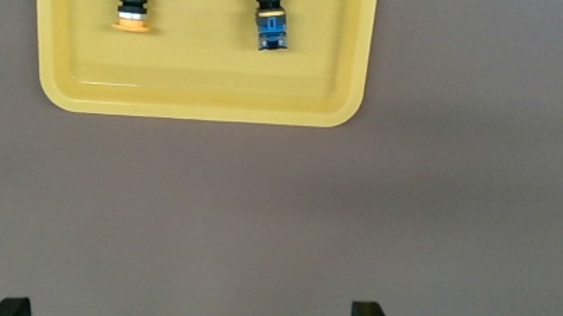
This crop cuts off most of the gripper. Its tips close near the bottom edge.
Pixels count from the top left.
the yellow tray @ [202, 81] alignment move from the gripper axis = 18mm to the left; 50mm up.
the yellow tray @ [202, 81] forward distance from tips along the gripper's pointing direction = 430mm.
